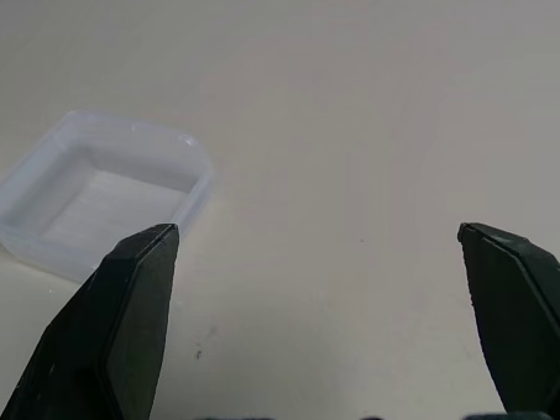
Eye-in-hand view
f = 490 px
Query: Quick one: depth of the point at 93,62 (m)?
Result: Maybe 0.399 meters.
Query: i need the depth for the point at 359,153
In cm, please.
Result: About 29.9 centimeters.
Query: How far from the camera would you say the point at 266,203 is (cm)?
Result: The camera is 28.0 centimeters from the point at 266,203.
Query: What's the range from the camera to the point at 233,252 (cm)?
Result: Around 25.6 centimeters.
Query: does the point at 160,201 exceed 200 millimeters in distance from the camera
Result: yep
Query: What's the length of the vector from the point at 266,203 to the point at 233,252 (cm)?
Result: Approximately 3.9 centimeters.
